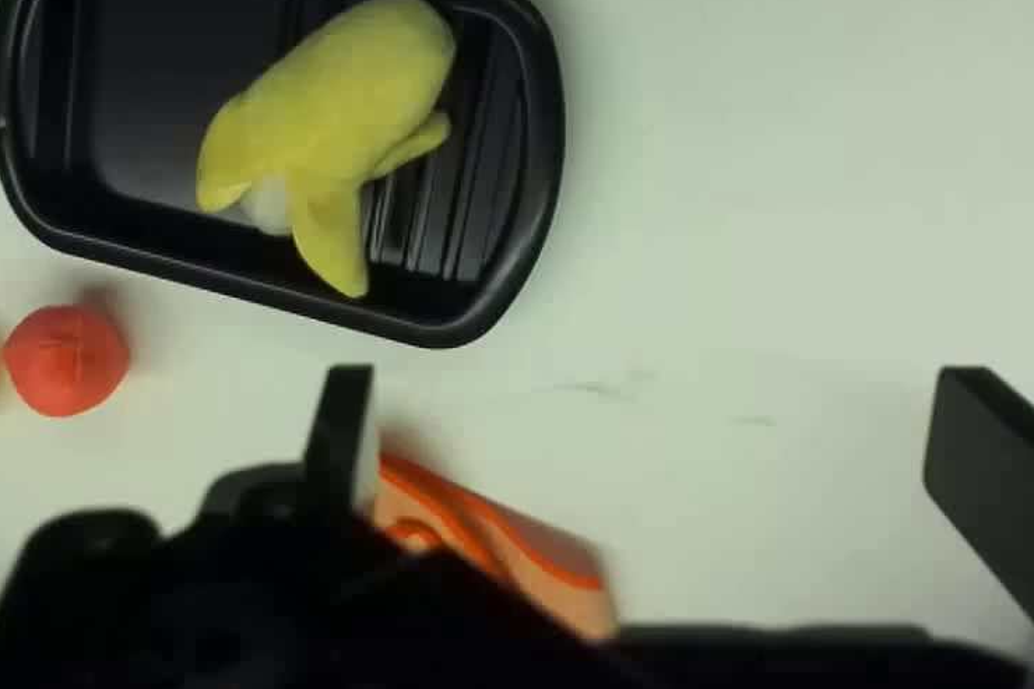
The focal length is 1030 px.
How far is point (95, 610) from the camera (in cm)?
9.7
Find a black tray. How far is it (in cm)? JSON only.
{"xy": [153, 6], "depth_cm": 45.0}
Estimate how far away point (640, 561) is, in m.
0.467
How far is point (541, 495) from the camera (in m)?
0.471
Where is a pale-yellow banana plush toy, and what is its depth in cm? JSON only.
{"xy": [333, 118], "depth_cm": 37.9}
